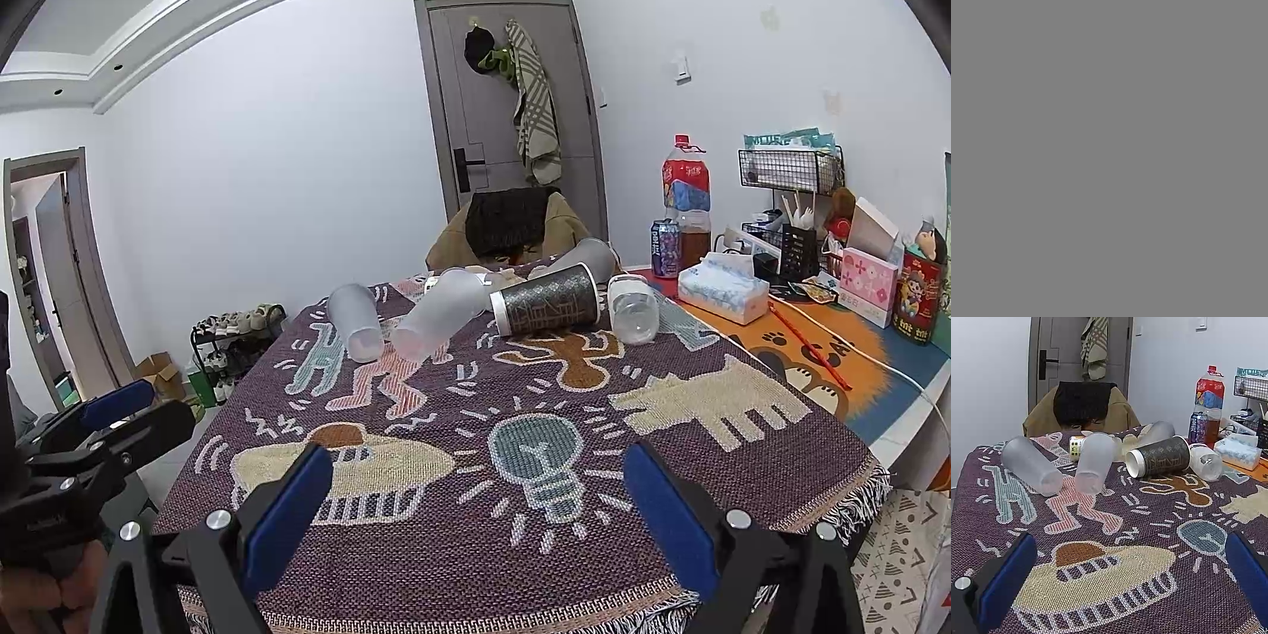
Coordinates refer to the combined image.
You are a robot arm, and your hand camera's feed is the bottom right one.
**Which is the more faraway one, the patterned purple tablecloth at (1115,605) or the can at (1197,428)? Return JSON.**
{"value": "can"}

**Report the depth value at the large red-capped bottle at (1209,401). I need it in cm. Return JSON.**
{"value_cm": 83.4}

**What's the minimum gripper opening that fits around the dark patterned paper cup at (1159,456)? I need it in cm. Return JSON.**
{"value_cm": 7.6}

**how long is the thing, the dark patterned paper cup at (1159,456)
I need it in cm. Return JSON.**
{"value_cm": 15.2}

